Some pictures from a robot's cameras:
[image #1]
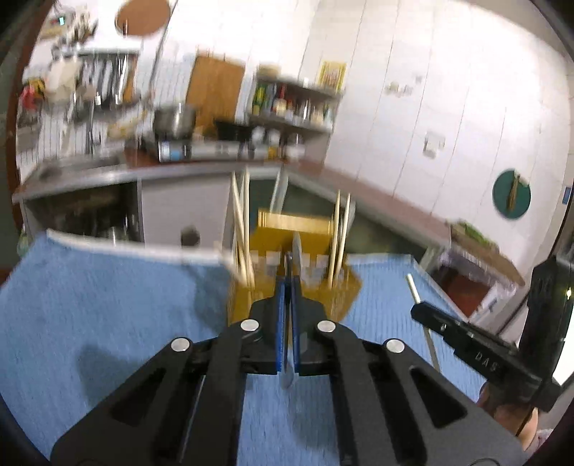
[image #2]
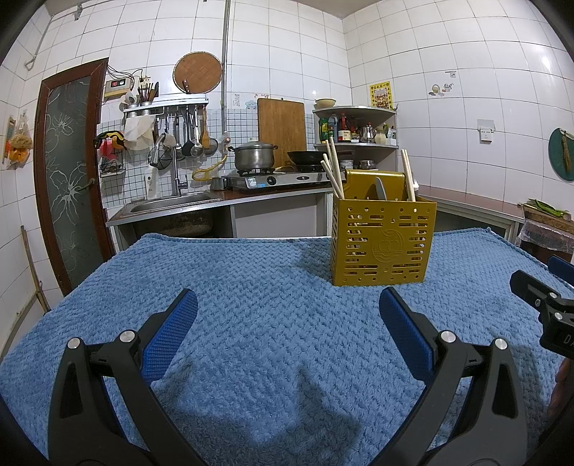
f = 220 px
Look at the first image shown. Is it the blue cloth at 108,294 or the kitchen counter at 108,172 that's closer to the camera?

the blue cloth

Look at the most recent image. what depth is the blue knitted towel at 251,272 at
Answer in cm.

36.2 centimetres

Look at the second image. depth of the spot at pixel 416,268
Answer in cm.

29.5 centimetres

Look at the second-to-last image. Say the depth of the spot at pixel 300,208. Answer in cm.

142.9 centimetres

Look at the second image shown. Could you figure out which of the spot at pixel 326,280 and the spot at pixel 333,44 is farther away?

the spot at pixel 333,44

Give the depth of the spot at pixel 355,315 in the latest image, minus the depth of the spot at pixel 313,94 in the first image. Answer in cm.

-137.3 centimetres

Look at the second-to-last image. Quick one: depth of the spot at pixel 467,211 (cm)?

116.5 centimetres

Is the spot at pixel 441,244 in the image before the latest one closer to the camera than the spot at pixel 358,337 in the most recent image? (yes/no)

no

